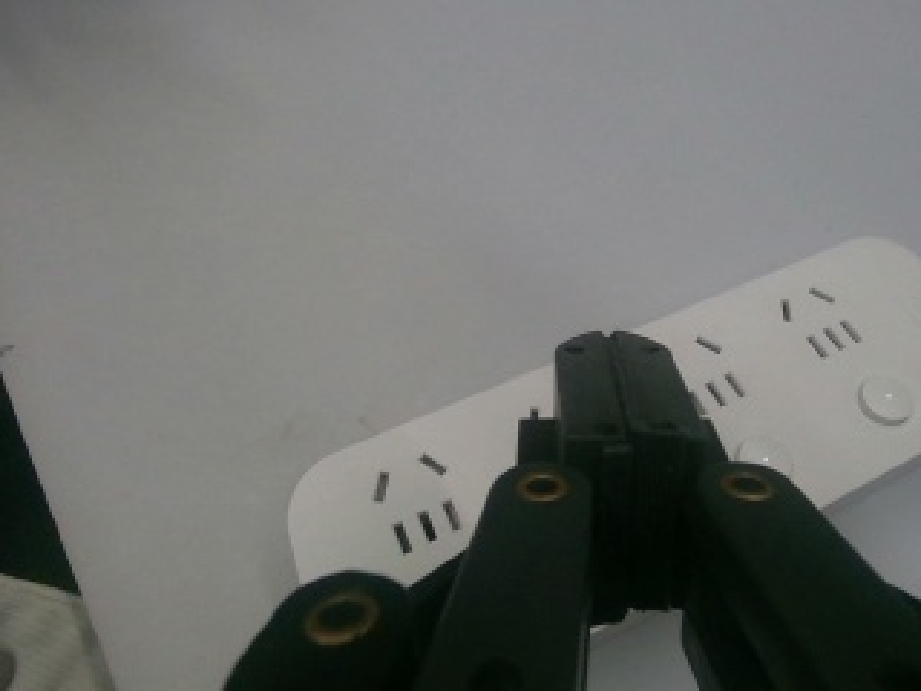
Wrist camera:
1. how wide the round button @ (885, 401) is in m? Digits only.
0.015
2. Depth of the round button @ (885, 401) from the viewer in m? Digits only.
0.171
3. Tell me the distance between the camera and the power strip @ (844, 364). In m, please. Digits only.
0.178
